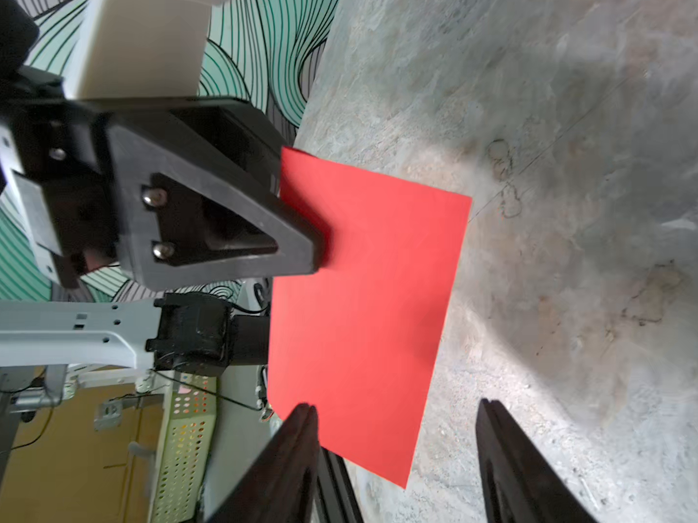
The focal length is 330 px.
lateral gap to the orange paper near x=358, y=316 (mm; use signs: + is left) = 14
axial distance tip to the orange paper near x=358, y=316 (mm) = 42
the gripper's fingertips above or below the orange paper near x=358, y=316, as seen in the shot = below
